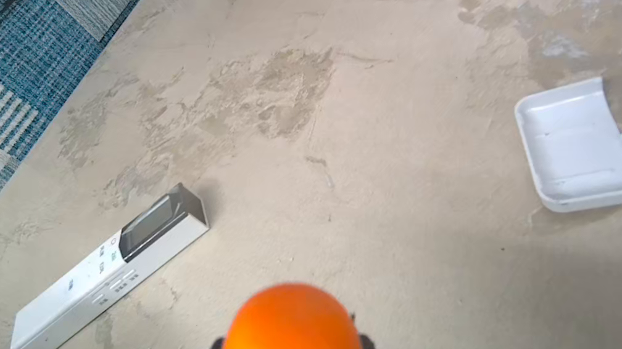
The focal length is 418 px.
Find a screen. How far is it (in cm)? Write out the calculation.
Pixel: (149, 225)
Opposite edges: (126, 242), (171, 203)
Apparent size = √((171 − 126)² + (242 − 203)²) = 60 px
Real size ≈ 3.8 cm
Distance = focal length × real size ÷ apparent size = 418 × 3.8 ÷ 60 = 26.5 cm
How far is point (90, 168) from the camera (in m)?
0.416
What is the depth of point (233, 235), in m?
0.263
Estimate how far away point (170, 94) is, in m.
0.418
